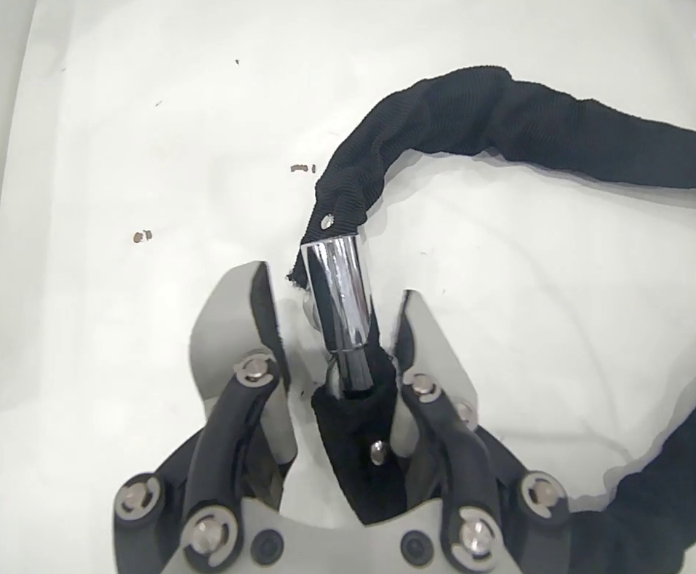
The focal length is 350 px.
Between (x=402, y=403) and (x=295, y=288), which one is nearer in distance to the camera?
(x=402, y=403)

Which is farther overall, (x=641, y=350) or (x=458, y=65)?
(x=458, y=65)

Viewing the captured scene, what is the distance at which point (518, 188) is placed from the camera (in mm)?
147

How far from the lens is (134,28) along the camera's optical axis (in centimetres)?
19.9

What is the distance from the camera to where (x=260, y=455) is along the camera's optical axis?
0.247 feet

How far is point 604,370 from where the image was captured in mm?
124

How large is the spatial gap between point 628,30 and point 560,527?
224mm

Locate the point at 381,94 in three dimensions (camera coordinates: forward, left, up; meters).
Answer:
(0.167, -0.016, 0.092)

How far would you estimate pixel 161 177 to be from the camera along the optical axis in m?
0.167

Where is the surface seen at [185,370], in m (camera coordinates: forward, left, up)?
(0.139, 0.066, -0.034)

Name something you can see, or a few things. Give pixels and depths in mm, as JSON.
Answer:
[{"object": "thick black fabric sleeve", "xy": [631, 131], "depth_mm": 132}, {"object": "lock", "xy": [339, 297], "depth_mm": 106}]

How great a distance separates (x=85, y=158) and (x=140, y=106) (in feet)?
0.128

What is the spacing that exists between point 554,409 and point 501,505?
0.225 ft

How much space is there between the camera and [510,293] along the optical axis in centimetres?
13.5

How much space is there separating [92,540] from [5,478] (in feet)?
0.166

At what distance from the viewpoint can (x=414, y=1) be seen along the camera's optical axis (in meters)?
0.182

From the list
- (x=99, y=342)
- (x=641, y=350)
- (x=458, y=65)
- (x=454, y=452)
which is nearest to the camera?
(x=454, y=452)

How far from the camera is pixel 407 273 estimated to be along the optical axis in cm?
14.1
